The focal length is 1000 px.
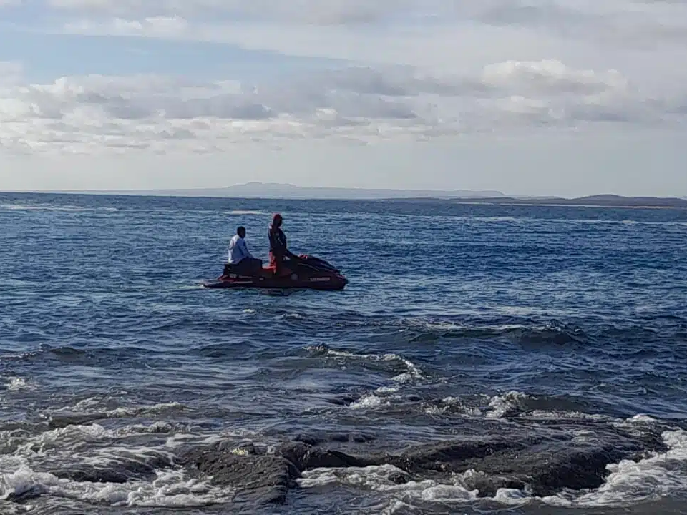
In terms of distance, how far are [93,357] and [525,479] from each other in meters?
9.40

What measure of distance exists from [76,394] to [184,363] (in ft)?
9.87

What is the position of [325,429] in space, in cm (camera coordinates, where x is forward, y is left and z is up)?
(1318, 23, -226)

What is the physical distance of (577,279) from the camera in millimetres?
34575

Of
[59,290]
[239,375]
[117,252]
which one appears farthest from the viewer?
[117,252]

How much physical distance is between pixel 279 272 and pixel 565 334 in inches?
376

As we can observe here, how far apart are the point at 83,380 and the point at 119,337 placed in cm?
413

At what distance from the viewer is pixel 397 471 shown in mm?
11392

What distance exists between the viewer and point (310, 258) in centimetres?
2888

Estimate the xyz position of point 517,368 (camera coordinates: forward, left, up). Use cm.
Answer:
(1815, -314, -200)

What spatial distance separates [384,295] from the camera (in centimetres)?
2850

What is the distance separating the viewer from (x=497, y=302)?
27.5 metres

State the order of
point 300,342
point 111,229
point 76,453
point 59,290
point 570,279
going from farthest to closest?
point 111,229 → point 570,279 → point 59,290 → point 300,342 → point 76,453

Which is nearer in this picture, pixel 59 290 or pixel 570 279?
pixel 59 290

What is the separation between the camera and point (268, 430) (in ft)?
42.6

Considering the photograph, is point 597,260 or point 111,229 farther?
point 111,229

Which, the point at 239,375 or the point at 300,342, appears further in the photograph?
the point at 300,342

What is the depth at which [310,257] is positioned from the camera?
95.8 feet

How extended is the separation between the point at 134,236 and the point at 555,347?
39267 millimetres

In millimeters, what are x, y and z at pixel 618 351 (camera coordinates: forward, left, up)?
(20104, -5499, -1881)

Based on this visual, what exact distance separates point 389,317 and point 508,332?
11.1ft

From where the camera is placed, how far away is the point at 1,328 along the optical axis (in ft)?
68.5

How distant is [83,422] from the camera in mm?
13331
